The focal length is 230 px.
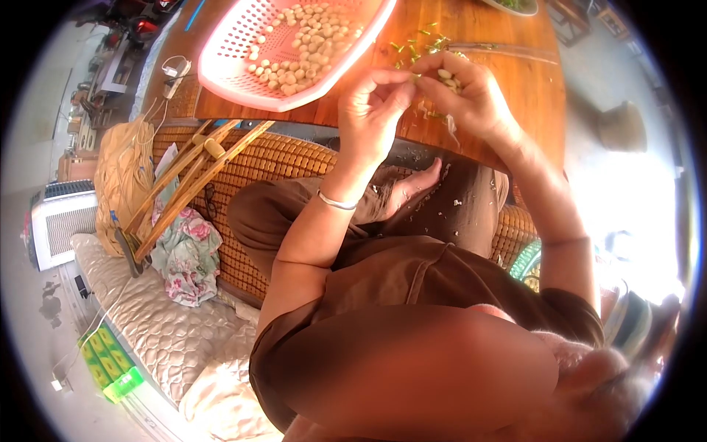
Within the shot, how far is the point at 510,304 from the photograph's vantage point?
0.682 ft

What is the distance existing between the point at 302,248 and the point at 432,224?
0.27 meters

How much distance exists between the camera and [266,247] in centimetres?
43.5

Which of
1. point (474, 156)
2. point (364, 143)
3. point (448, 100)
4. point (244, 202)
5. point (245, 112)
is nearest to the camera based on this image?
point (448, 100)

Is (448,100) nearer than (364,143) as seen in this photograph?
Yes

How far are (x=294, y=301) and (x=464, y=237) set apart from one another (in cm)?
34.8

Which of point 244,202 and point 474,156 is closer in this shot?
point 474,156

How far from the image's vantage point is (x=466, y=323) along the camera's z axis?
0.680 ft

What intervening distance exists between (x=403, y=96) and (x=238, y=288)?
28.34 inches

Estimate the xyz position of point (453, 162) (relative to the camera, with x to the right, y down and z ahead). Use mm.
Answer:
(257, -157, 475)

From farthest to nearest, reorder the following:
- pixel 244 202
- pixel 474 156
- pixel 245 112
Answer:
pixel 244 202 > pixel 245 112 > pixel 474 156

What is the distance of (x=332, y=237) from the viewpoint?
341 mm

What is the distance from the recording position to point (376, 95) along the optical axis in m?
0.23

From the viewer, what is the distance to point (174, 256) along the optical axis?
62.2 centimetres

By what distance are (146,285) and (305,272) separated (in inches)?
31.35

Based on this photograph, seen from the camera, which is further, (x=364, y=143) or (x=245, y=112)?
(x=245, y=112)

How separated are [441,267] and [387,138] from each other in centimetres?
18.3

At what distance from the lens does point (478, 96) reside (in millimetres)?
163

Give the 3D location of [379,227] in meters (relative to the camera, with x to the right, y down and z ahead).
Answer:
(0.081, -0.003, 0.534)

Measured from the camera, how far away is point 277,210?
1.353 ft

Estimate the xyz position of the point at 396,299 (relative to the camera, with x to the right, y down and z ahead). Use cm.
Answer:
(6.1, 8.3, 25.4)

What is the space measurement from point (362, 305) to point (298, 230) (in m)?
0.15

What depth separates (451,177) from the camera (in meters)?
0.47
